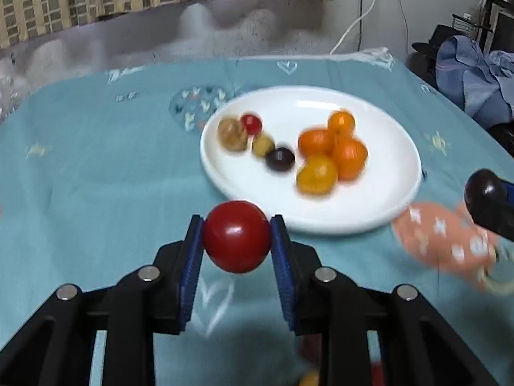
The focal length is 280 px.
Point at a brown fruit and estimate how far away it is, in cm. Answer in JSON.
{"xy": [232, 134], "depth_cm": 30.8}
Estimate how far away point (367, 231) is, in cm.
23.3
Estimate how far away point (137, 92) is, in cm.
46.3
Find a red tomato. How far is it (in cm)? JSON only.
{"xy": [236, 234], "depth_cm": 10.2}
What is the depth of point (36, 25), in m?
0.77
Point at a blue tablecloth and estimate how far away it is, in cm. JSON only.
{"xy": [92, 153], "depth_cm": 33.4}
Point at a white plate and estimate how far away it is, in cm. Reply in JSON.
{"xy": [393, 189], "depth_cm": 26.0}
